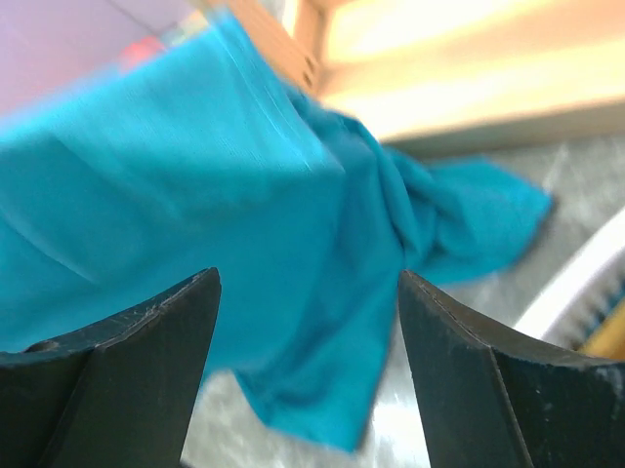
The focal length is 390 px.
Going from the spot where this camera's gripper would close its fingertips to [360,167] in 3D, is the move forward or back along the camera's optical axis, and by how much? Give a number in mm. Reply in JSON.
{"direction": "forward", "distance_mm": 138}

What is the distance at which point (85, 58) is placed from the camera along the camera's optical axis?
71.1 cm

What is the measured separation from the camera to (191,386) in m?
0.118

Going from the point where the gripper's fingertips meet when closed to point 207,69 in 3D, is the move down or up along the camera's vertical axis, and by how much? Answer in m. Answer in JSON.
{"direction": "up", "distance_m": 0.085}

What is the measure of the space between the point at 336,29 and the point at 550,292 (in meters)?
0.408

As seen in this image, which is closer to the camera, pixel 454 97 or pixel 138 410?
pixel 138 410

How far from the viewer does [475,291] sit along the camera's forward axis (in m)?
0.306

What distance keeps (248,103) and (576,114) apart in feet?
0.760

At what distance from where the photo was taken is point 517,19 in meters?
0.338

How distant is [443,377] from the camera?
0.306ft

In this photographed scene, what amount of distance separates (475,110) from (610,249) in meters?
0.146

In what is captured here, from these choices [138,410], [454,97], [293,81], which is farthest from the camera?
[293,81]

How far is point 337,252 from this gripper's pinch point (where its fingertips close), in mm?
178

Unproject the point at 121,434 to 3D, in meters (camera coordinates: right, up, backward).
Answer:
(-0.041, -0.042, -0.078)

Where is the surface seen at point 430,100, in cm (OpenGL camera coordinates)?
(10.7, 12.7, -37.1)

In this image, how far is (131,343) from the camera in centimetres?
8.1

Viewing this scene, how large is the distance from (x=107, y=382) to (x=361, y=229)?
0.834ft

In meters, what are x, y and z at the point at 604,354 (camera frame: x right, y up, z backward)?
(0.145, -0.063, -0.193)

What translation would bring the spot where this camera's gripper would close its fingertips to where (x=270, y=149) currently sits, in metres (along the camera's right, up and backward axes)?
(-0.016, 0.054, -0.014)

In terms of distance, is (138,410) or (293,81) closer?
(138,410)

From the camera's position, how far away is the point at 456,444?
0.277 ft

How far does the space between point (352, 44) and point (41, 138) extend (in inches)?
15.37

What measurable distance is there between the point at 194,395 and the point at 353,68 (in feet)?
1.346

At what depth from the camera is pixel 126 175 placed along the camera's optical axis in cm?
15.5

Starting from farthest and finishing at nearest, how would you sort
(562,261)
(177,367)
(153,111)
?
(562,261)
(153,111)
(177,367)

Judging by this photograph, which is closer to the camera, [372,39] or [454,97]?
[454,97]

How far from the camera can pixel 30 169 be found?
0.146m
